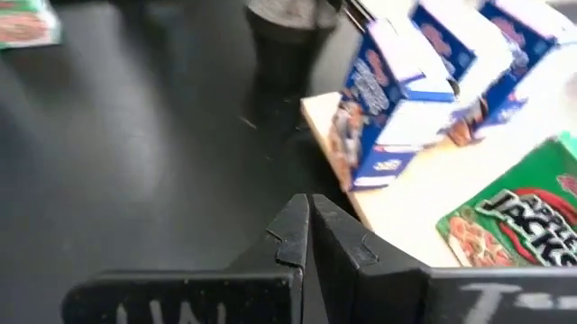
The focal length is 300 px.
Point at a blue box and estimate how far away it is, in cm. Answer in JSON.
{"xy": [398, 106], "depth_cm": 17.6}
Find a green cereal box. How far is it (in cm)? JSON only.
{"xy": [511, 228], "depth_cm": 18.9}
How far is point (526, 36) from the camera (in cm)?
22.4
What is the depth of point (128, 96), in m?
0.36
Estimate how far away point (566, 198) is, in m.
0.16
